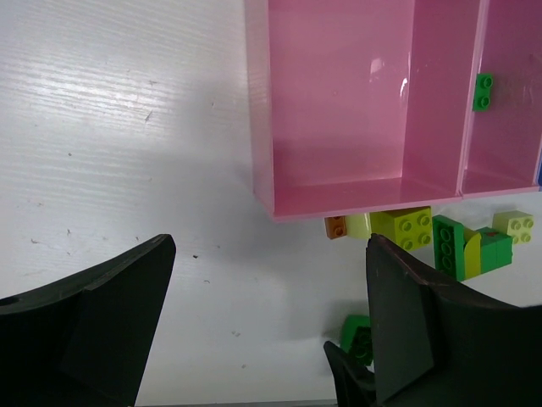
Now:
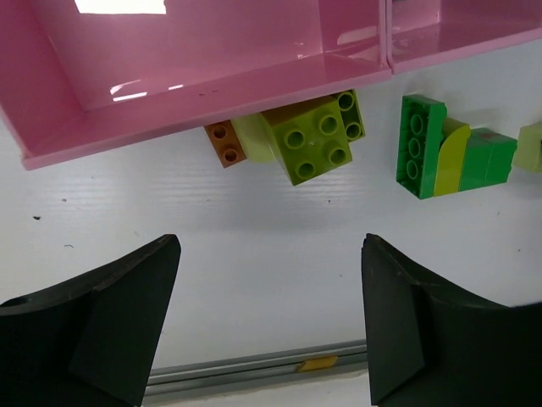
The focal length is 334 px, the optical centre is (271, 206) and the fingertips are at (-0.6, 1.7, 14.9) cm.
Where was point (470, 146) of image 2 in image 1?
[482, 244]
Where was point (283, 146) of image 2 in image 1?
[400, 229]
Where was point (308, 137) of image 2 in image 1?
[413, 226]
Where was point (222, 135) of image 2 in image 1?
[338, 218]
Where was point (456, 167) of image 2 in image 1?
[476, 258]
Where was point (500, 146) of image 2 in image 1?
[502, 240]
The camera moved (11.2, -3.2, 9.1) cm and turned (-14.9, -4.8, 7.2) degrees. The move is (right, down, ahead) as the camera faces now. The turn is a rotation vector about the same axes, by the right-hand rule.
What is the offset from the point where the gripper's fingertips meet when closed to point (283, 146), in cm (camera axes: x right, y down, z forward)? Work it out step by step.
Same point in image 1: (400, 229)
Lens distortion: small
Corrected for the turn = (400, 229) rotated by (14.9, 4.8, -7.2) degrees = (433, 121)
Disparity in x = 433 − 283 = 150 px
Pixels from centre = 433 − 271 = 162 px
Depth = (focal length × move right − pixels from centre × move ahead) / disparity = (334 × 11.2 − 162 × 9.1) / 150 = (3740.8 − 1474.2) / 150 = 2266.6 / 150 = 15.1 cm
Right of the camera = (x − centre x) × depth / focal length = (283 − 271) × 15.1 / 334 = 0.5 cm
Down from the camera = (y − centre y) × depth / focal length = (146 − 206) × 15.1 / 334 = -2.7 cm
Offset = (right, down, depth) − fingertips = (0.5, -2.7, 15.1) − (-0.6, 1.7, 14.9) = (1.1, -4.4, 0.2) cm
Between the fingers? no
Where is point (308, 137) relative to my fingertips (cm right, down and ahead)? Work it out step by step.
Same point in image 1: (413, 226)
Lens distortion: small
Corrected for the turn = (413, 226) rotated by (14.9, 4.8, -7.2) degrees = (448, 116)
Disparity in x = 448 − 308 = 140 px
Pixels from centre = 448 − 271 = 177 px
Depth = (focal length × move right − pixels from centre × move ahead) / disparity = (334 × 11.2 − 177 × 9.1) / 140 = (3740.8 − 1610.7) / 140 = 2130.1 / 140 = 15.2 cm
Right of the camera = (x − centre x) × depth / focal length = (308 − 271) × 15.2 / 334 = 1.7 cm
Down from the camera = (y − centre y) × depth / focal length = (137 − 206) × 15.2 / 334 = -3.1 cm
Offset = (right, down, depth) − fingertips = (1.7, -3.1, 15.2) − (-0.6, 1.7, 14.9) = (2.3, -4.8, 0.3) cm
Between the fingers? no
